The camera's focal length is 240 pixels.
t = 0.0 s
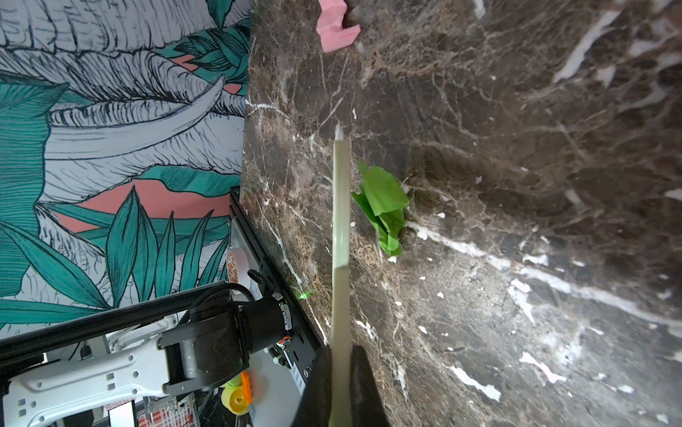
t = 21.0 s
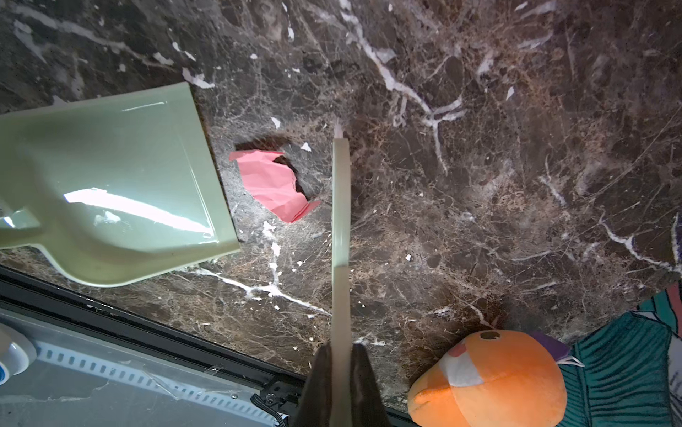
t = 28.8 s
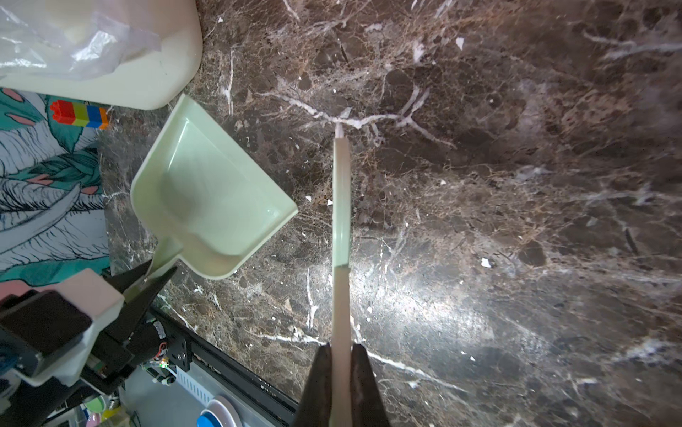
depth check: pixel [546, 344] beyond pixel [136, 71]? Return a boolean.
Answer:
False
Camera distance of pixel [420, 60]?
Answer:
Pixel [420, 60] sits 19 cm from the camera.
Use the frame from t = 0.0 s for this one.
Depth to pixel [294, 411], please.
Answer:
Pixel [294, 411] sits 40 cm from the camera.
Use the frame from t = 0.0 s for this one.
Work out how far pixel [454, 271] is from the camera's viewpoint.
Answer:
Relative to the camera, pixel [454, 271] sits at a depth of 16 cm.
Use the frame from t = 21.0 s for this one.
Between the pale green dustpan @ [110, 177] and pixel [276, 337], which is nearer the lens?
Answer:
Comparing pixel [276, 337] and the pale green dustpan @ [110, 177], the smaller distance from the camera belongs to the pale green dustpan @ [110, 177].
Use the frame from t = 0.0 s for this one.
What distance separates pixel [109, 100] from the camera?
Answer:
Looking through the camera, pixel [109, 100] is about 37 cm away.
